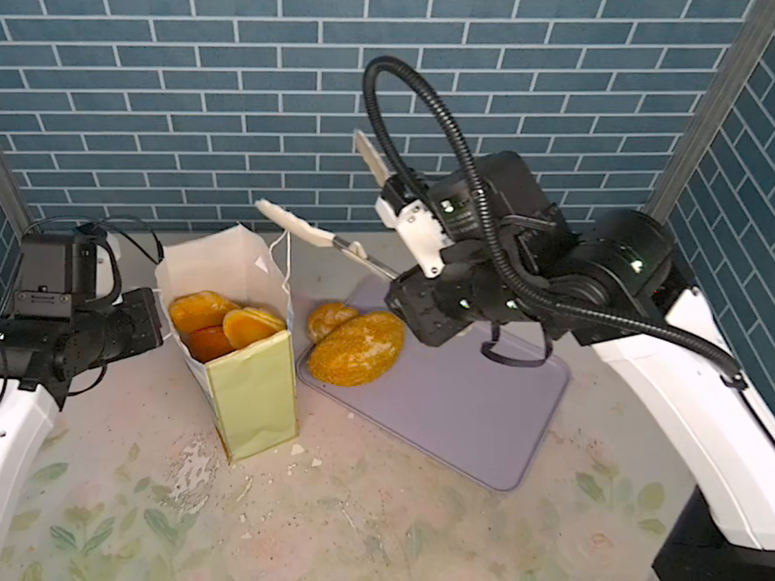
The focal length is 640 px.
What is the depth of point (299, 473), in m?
0.937
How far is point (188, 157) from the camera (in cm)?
114.5
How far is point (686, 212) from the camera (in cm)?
116.9
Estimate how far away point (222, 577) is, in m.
0.846
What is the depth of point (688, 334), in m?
0.385
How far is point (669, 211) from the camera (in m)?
1.215
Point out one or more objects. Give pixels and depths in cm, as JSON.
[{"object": "small golden roll", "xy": [323, 320], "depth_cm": 104.4}]
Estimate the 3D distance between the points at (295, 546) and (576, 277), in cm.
61.4
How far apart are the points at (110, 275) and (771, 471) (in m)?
0.562
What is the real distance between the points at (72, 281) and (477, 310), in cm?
35.4
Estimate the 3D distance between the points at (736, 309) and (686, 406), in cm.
74.3
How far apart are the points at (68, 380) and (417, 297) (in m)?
0.304
